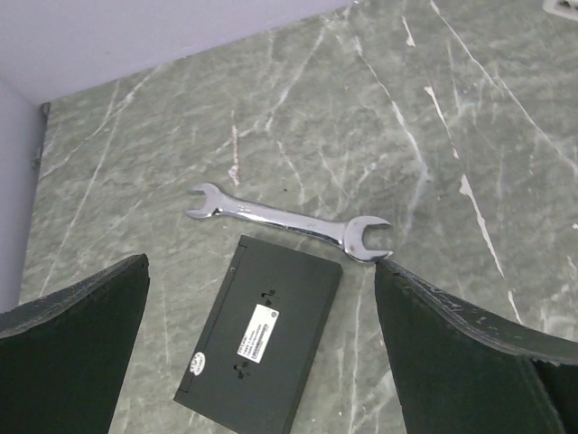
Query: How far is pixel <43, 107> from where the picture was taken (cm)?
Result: 58 cm
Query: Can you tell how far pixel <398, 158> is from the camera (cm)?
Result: 40 cm
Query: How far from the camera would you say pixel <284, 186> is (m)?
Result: 0.42 m
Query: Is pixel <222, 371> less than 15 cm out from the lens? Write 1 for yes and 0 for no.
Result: 0
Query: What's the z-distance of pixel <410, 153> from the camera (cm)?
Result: 40 cm
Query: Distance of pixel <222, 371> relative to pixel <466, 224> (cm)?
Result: 25 cm
